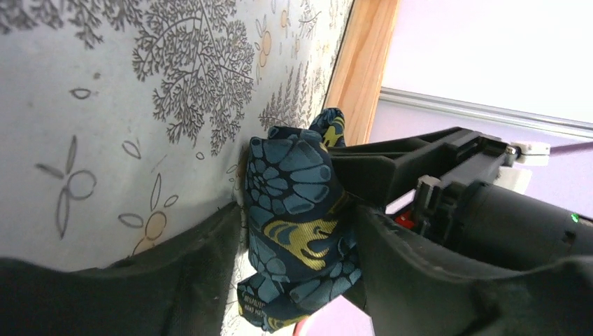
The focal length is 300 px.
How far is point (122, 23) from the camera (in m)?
0.065
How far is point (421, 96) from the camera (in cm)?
78.6
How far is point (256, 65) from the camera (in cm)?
13.7
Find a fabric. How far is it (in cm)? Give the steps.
Position in the image: (303, 257)
Edges: (282, 127), (302, 318)
Size in the image = √((302 - 282)² + (318 - 127)²) = 192 px
Actual size ≈ 9.9 cm
Depth = focal length × actual size / size in the image = 300 × 9.9 / 192 = 15.5 cm
